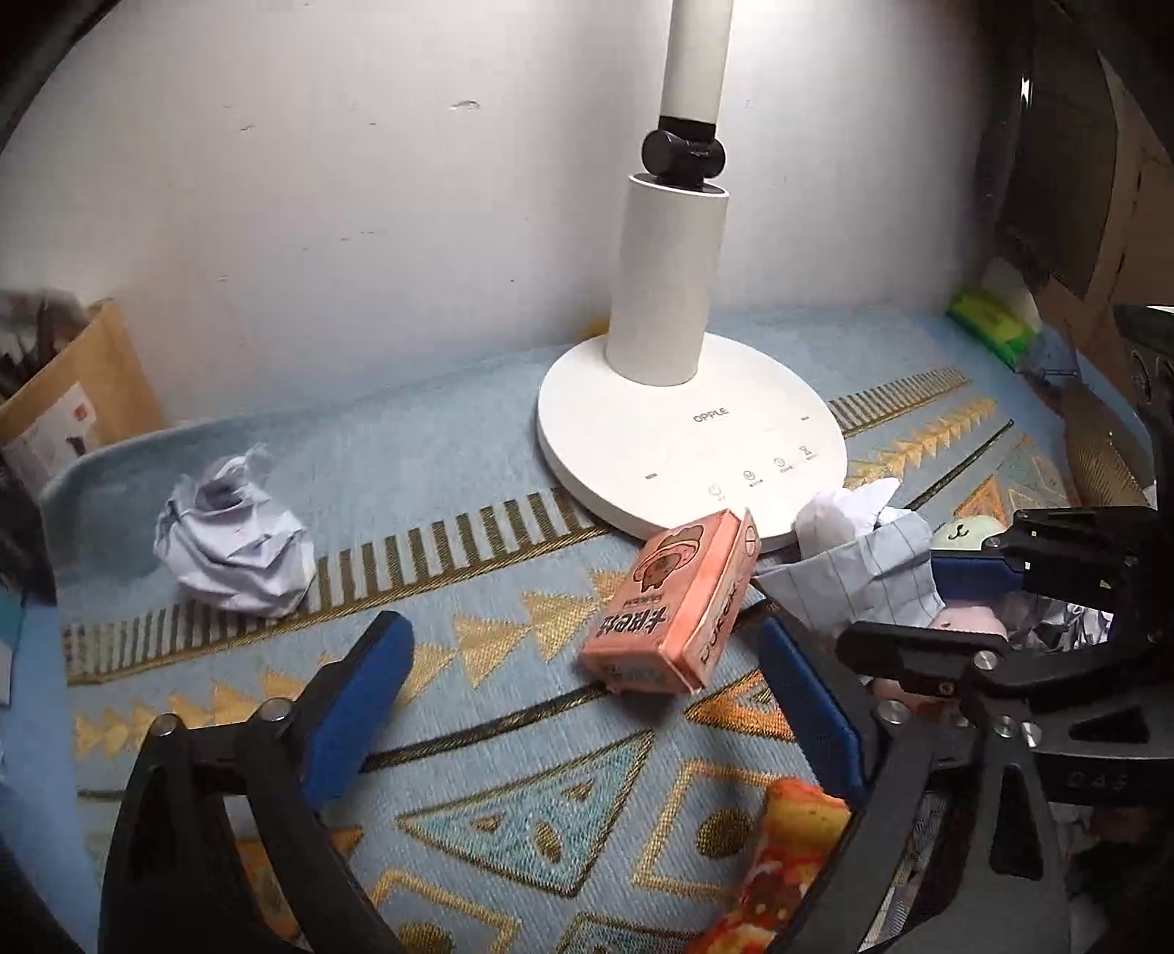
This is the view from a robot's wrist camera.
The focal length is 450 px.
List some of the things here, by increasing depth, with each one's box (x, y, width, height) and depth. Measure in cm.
1. orange small box: [580, 510, 180, 183], 11.1 cm
2. crumpled white paper: [154, 445, 162, 171], 11.6 cm
3. white desk lamp: [537, 0, 310, 550], 19.7 cm

